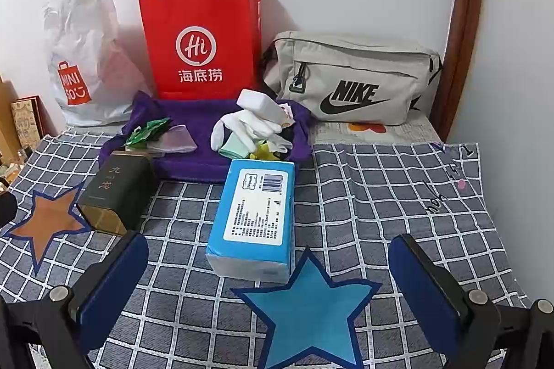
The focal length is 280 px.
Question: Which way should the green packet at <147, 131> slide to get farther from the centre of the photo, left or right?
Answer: left

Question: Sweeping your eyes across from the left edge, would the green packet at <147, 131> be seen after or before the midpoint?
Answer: before

